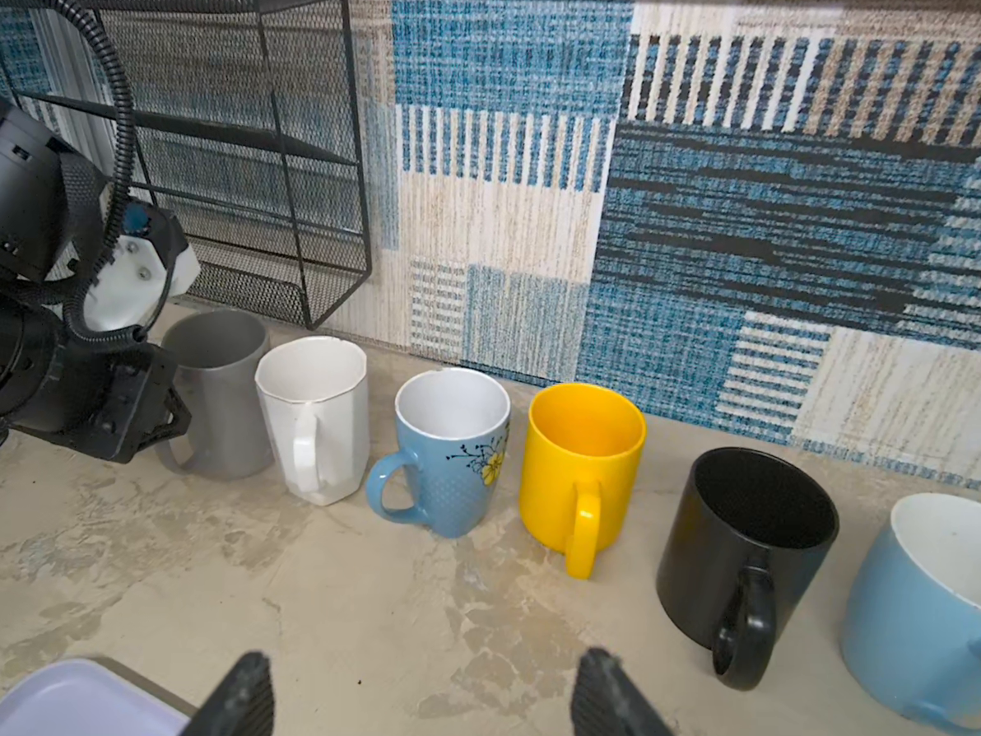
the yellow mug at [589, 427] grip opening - 74 mm.
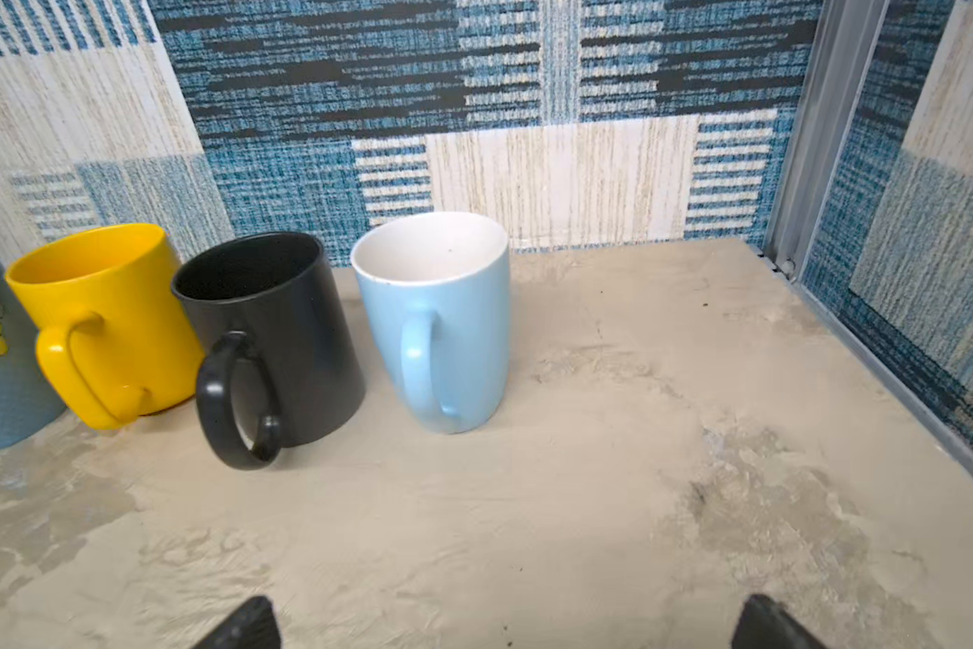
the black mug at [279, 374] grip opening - 78 mm.
